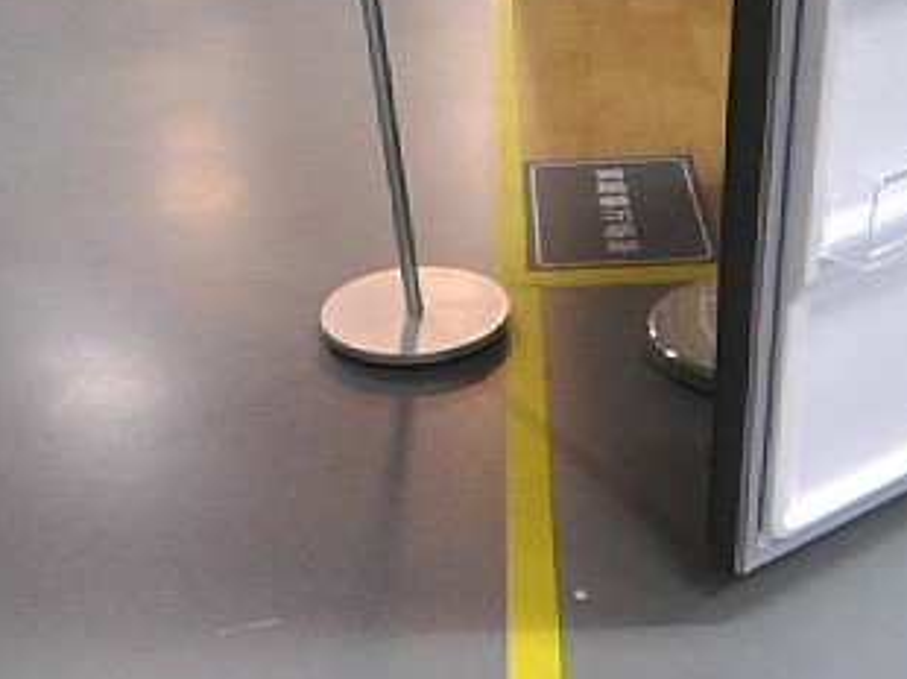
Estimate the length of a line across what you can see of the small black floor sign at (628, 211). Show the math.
Physical span ≈ 28.3 cm
Opposite edges: (531, 216), (701, 208)
Span in pixels = √((701 − 531)² + (216 − 208)²) = 170 px
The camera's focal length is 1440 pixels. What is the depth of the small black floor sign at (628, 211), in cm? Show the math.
Depth = focal length × physical span ÷ span in pixels = 1440 × 28.3 ÷ 170 = 239.7 cm
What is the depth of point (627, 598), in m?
1.559
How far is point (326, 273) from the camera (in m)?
2.260
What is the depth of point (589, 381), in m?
1.946
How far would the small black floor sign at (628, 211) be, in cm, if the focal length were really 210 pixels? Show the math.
Depth = focal length × physical span ÷ span in pixels = 210 × 28.3 ÷ 170 = 35.0 cm
